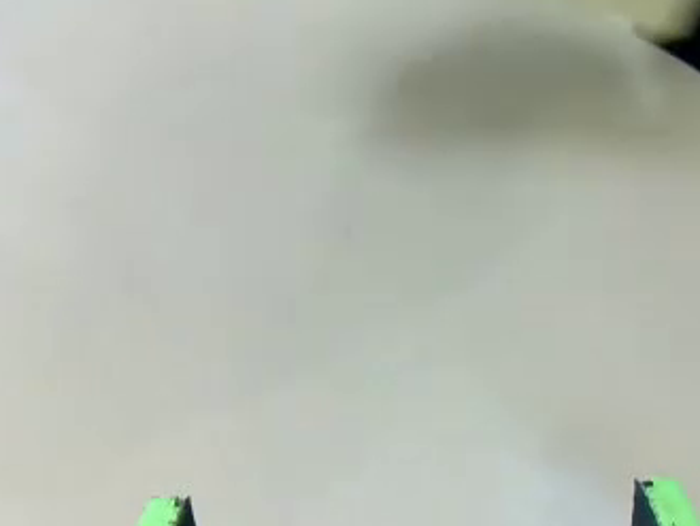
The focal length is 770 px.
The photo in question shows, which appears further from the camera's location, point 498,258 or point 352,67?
point 352,67

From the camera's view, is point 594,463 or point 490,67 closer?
point 594,463

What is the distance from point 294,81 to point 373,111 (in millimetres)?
57

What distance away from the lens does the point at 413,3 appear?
1.527ft

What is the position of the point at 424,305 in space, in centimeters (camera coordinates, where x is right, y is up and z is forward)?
(3.2, -1.8, 33.7)

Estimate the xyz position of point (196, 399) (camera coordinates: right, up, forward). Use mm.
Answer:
(-67, -59, 331)

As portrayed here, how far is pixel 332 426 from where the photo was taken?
31.1cm

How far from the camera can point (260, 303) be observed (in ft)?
1.161

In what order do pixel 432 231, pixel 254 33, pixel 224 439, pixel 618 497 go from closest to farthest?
pixel 618 497, pixel 224 439, pixel 432 231, pixel 254 33

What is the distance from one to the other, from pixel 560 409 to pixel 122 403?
19.1cm

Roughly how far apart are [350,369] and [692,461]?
0.146 meters

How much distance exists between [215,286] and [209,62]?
17.1 cm

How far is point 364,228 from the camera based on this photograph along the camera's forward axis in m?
0.367

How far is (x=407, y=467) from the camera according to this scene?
295 mm

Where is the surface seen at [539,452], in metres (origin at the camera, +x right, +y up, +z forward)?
(0.073, -0.073, 0.288)

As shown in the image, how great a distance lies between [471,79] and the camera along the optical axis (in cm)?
41.5

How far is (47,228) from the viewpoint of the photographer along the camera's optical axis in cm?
41.0

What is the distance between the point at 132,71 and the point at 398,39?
0.171m

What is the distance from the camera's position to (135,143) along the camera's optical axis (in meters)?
0.436

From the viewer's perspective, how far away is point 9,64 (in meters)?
0.519

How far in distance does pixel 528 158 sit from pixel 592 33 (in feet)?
0.355

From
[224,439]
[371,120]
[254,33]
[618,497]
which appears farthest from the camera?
[254,33]
